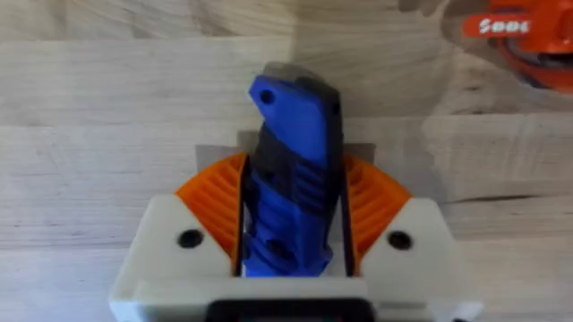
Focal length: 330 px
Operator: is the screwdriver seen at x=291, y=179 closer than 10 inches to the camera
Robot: yes
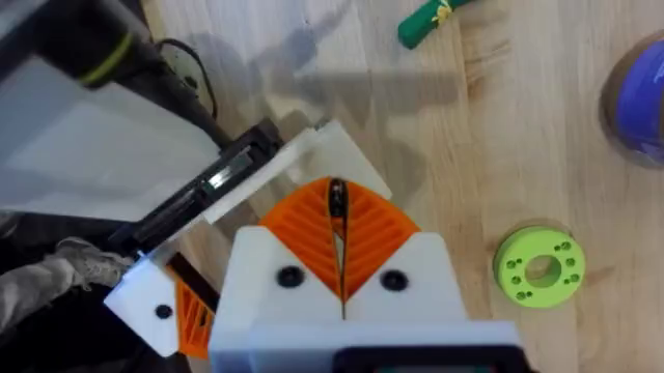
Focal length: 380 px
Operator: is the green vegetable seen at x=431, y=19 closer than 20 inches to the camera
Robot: yes
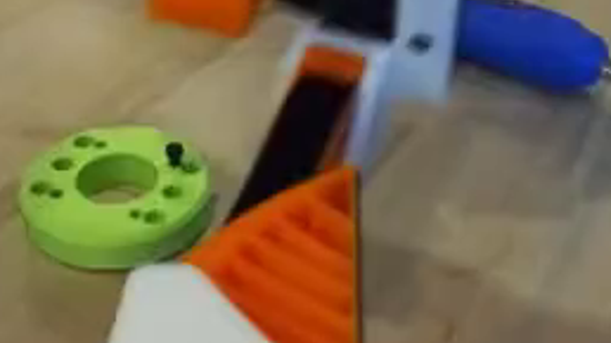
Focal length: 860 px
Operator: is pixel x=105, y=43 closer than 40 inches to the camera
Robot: yes
